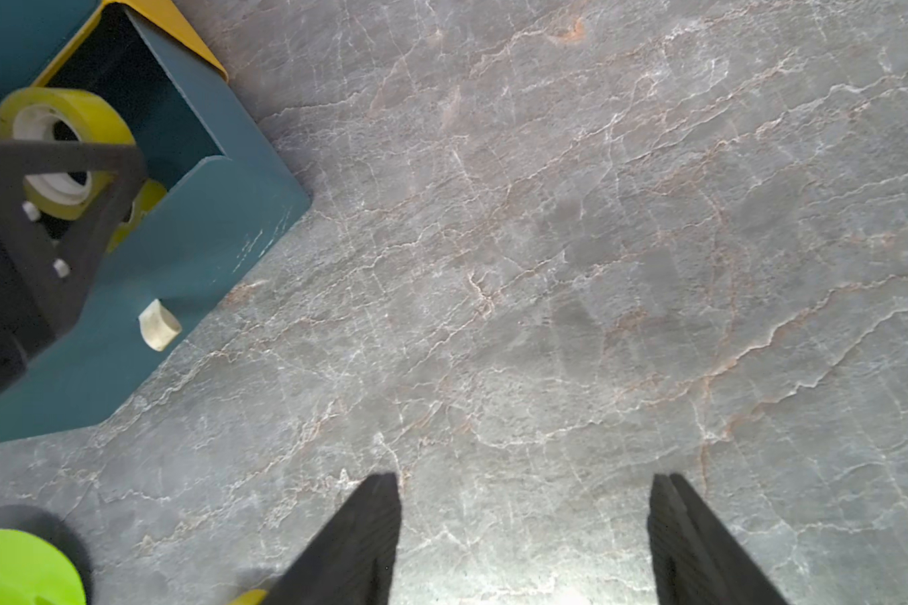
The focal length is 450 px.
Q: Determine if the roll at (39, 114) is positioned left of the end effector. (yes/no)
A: yes
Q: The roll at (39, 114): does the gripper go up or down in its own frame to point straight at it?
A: up
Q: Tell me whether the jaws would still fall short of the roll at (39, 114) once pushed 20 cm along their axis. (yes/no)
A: no
